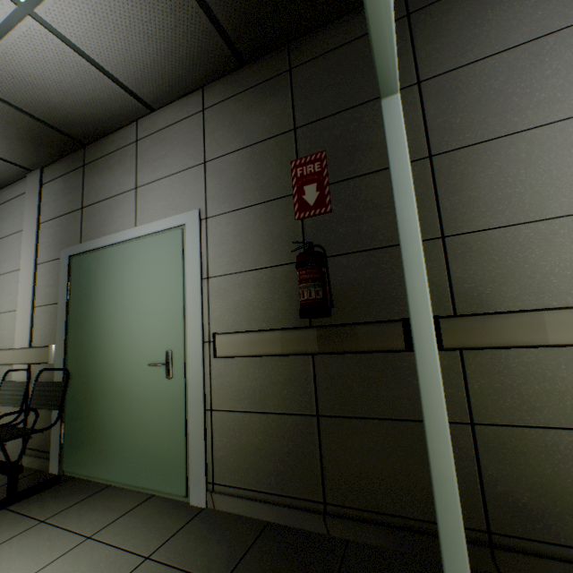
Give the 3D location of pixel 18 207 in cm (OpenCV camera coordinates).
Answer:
(-337, -100, 360)

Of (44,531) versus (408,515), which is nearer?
(408,515)

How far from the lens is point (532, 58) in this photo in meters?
1.51

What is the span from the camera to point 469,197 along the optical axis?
1558 millimetres

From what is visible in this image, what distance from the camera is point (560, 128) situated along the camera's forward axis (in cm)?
143

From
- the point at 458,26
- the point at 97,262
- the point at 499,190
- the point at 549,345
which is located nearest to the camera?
the point at 549,345

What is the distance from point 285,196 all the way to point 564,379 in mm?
1818

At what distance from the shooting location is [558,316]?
132 cm

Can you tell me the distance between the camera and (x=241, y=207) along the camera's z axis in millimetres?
2180

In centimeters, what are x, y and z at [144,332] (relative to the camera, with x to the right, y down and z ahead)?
(-120, 39, 242)

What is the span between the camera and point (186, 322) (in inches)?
87.9

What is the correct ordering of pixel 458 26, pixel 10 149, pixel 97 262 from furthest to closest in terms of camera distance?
pixel 10 149
pixel 97 262
pixel 458 26

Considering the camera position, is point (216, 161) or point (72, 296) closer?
point (216, 161)

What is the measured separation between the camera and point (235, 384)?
2027 millimetres

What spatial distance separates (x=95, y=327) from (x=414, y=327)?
2.84 m

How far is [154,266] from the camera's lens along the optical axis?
246 cm

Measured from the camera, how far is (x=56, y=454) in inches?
106

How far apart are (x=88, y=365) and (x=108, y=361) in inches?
11.5

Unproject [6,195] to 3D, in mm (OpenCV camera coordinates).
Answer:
(-3677, -1194, 3766)

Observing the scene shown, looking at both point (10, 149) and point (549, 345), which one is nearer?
point (549, 345)

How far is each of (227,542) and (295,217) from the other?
2.01 m

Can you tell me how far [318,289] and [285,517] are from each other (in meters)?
1.42

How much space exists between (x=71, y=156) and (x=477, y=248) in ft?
13.3
